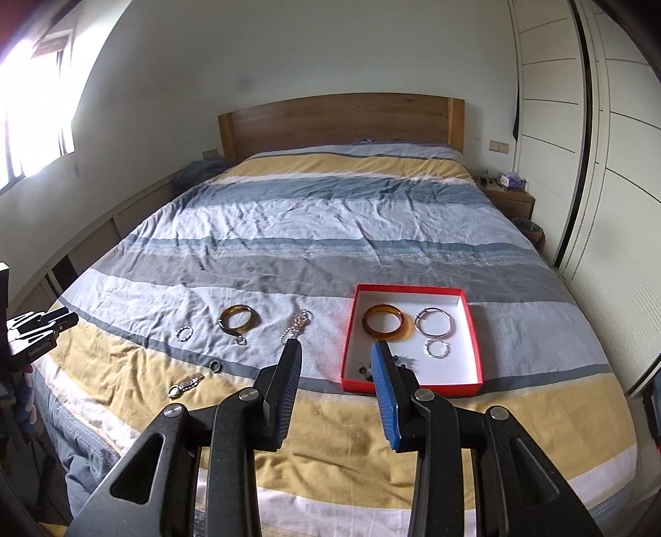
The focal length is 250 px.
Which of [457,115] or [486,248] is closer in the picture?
[486,248]

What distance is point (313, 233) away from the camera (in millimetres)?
761

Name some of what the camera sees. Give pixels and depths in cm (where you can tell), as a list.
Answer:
- glossy amber bangle [240,318]
- bed cover [331,231]: 75.7 cm
- red box [462,359]: 36.6 cm
- headboard [339,120]: 153.8 cm
- thin bracelet [434,322]

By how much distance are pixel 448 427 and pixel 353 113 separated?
1.882 m

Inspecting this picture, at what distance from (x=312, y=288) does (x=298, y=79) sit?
5.711ft

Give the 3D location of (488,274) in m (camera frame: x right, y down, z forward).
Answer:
(0.368, -0.017, 0.537)

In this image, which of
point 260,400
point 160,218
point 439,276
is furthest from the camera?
point 160,218

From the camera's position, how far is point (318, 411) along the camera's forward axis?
0.323 meters

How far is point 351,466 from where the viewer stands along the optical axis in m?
0.256

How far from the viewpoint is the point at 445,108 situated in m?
1.350

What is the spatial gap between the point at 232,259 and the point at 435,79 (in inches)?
70.44

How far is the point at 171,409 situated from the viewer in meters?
0.062

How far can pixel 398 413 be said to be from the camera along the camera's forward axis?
0.228 ft

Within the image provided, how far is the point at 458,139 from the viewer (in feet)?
4.751

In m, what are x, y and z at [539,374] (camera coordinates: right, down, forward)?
(0.341, 0.157, 0.305)

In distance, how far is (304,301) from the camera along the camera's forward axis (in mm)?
506

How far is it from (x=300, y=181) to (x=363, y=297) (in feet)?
3.098

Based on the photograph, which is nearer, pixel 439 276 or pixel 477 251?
pixel 439 276
